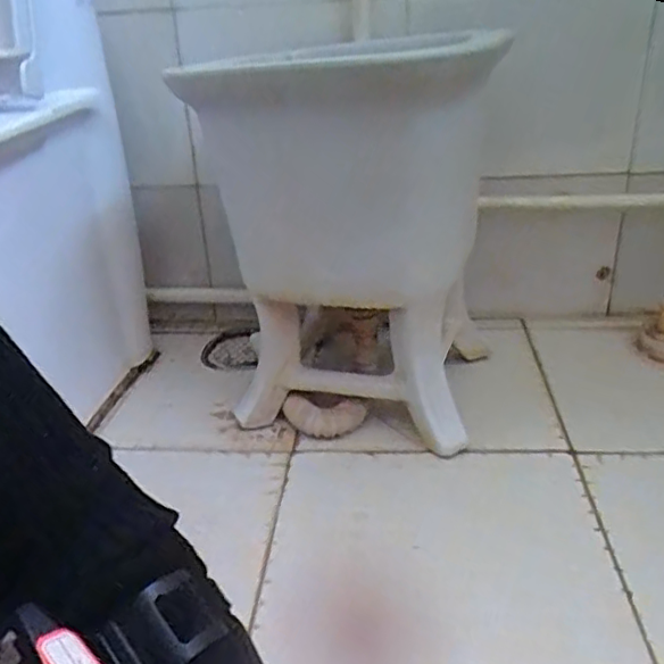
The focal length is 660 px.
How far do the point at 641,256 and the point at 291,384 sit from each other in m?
0.680

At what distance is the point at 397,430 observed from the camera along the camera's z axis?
803 mm

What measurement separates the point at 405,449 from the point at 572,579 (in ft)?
0.793

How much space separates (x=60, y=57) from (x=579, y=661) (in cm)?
78.9

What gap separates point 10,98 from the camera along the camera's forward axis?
678 mm

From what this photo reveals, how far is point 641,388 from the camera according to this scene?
3.004 feet

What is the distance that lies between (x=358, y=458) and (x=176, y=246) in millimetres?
513

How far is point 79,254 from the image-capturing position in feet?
2.874

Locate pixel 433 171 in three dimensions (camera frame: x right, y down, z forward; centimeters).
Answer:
(13.3, -21.1, 86.2)

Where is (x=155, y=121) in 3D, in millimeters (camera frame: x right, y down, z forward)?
(-275, -328, 1023)

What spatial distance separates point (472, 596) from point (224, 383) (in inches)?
18.51

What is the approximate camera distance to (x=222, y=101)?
0.652m

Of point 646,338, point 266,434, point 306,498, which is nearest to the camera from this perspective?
point 306,498

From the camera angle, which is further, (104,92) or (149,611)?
(104,92)

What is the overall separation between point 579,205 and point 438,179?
234 mm

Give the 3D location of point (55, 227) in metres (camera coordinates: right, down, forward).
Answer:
(-0.354, -0.133, 0.841)

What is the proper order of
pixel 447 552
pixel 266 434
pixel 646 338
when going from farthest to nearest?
pixel 646 338
pixel 266 434
pixel 447 552

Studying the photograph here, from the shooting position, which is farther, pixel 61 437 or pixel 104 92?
pixel 104 92

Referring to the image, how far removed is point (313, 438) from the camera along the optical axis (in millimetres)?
802

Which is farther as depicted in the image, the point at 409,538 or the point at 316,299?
the point at 316,299

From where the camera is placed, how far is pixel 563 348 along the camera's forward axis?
3.244 ft

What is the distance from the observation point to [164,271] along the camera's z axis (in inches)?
43.85

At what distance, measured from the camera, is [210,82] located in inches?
25.14
